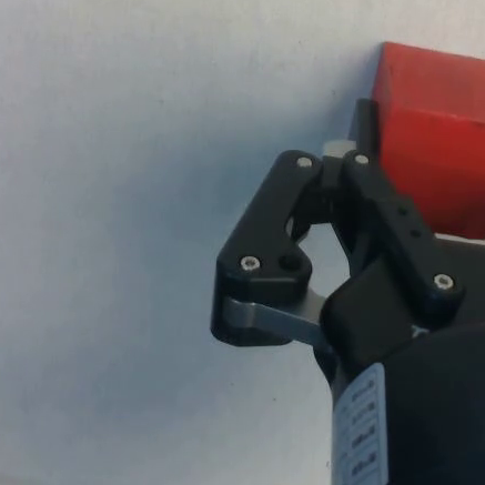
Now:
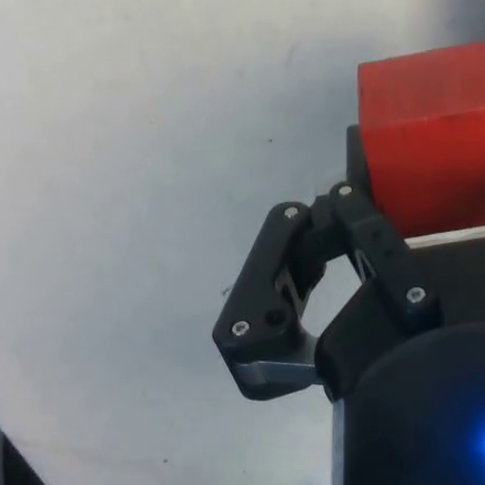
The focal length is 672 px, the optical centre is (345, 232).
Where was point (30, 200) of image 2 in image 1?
[117, 159]
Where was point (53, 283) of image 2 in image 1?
[99, 274]
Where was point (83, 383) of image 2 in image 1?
[81, 404]
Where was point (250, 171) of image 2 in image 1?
hidden
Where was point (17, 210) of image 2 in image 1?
[91, 169]
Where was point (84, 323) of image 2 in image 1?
[118, 332]
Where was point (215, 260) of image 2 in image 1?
[330, 284]
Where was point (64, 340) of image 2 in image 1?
[80, 348]
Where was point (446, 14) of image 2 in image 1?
out of view
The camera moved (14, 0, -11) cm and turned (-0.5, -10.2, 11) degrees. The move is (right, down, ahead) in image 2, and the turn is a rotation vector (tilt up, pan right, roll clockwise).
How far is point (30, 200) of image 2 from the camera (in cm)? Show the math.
Match in image 1: (117, 159)
Lens distortion: small
Without the rotation = (117, 159) rotated by (0.5, 10.2, -11) degrees = (234, 188)
Shift in x = 234 − 30 = 204 px
Pixels from centre = 234 − 345 = -111 px
Depth = (focal length × move right − pixels from centre × move ahead) ÷ shift = (672 × 14 − (-111) × (-11)) ÷ 204 = (9408 − 1221) ÷ 204 = 8187 ÷ 204 = 40.1 cm
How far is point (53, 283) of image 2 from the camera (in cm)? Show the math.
Match in image 1: (99, 274)
Lens distortion: small
Without the rotation = (99, 274) rotated by (0.5, 10.2, -11) degrees = (238, 299)
Shift in x = 238 − 53 = 185 px
Pixels from centre = 238 − 345 = -107 px
Depth = (focal length × move right − pixels from centre × move ahead) ÷ shift = (672 × 14 − (-107) × (-11)) ÷ 185 = (9408 − 1177) ÷ 185 = 8231 ÷ 185 = 44.5 cm
